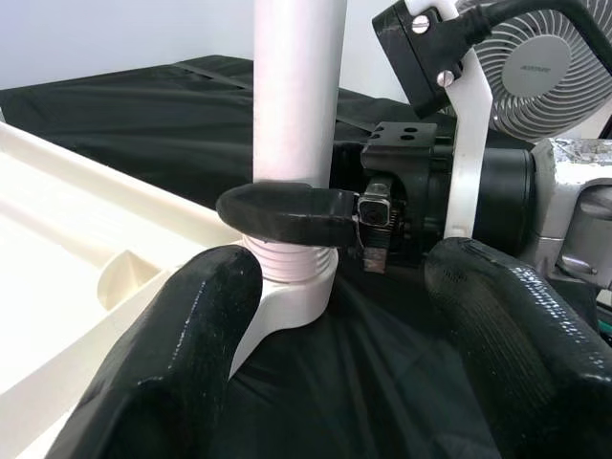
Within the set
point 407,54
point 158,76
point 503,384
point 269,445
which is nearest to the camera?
point 503,384

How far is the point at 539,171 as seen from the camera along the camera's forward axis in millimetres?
131

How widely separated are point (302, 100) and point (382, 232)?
2.46 inches

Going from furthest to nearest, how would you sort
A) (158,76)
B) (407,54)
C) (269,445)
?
(158,76), (269,445), (407,54)

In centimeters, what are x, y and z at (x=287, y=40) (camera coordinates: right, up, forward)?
(-0.8, 7.2, 14.7)

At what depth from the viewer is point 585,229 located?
0.123 meters

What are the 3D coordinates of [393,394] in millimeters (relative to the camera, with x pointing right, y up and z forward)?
(43, -84, 197)

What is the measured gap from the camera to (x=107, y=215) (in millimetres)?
250

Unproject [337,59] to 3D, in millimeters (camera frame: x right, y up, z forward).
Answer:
(11, 68, 155)

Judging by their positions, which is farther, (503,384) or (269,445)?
(269,445)

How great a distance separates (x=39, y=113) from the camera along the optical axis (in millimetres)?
460

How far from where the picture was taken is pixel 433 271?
0.094 metres

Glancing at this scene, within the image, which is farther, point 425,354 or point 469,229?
point 425,354

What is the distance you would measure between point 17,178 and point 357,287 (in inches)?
10.25

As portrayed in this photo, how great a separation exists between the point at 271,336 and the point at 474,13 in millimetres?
184

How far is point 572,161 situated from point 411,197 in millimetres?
51

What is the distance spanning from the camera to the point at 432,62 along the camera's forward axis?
0.383ft

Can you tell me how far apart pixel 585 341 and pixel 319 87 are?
12.6 centimetres

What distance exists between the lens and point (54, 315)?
206 millimetres

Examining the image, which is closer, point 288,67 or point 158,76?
point 288,67

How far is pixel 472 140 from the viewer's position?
0.123 metres

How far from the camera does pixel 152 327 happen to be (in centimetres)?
6.3

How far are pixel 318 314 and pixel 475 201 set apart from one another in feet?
0.411
